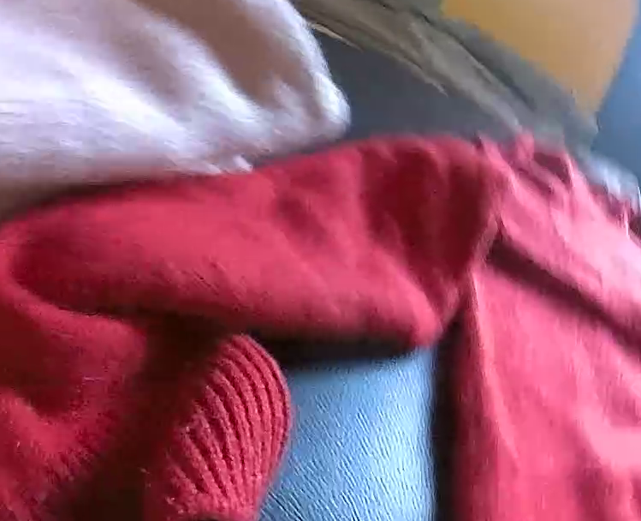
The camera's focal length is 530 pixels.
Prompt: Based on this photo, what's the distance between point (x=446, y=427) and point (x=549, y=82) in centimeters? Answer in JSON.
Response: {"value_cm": 87.5}

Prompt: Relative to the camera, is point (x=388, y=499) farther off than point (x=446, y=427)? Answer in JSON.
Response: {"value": false}

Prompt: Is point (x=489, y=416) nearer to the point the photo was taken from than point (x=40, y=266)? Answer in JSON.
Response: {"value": false}

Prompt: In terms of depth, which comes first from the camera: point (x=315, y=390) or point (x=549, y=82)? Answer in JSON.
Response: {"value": "point (x=315, y=390)"}

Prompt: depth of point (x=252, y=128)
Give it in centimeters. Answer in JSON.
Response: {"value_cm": 16.7}

